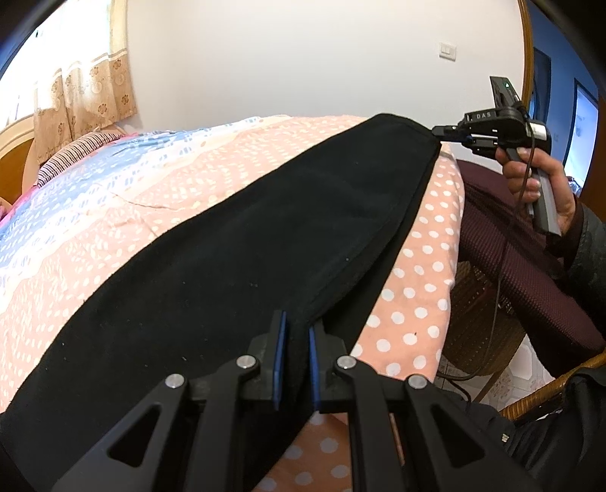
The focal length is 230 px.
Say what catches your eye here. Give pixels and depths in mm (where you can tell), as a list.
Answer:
- pink polka-dot blanket [424, 265]: 164 mm
- dark maroon cloth [530, 273]
- wicker chair [477, 333]: 351 mm

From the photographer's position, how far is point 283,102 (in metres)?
1.172

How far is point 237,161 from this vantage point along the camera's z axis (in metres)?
0.323

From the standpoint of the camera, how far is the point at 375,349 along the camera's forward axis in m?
0.125

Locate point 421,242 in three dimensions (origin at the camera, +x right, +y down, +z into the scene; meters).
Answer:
(0.108, -0.014, 0.178)

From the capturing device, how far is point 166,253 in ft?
0.483

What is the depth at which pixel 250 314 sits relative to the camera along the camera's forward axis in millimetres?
123

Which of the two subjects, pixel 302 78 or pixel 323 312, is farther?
pixel 302 78

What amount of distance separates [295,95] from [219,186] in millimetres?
1204

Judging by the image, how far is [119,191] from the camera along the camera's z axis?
331mm

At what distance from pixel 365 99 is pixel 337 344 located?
1231 mm

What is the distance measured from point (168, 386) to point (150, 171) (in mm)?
461

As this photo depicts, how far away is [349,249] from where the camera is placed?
15.6cm

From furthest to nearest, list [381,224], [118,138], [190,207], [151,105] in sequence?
[151,105] → [118,138] → [190,207] → [381,224]

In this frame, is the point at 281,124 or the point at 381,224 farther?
the point at 281,124

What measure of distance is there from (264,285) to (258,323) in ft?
0.079

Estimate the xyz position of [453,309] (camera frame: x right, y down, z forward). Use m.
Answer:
(0.336, 0.109, 0.404)

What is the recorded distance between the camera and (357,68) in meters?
0.822
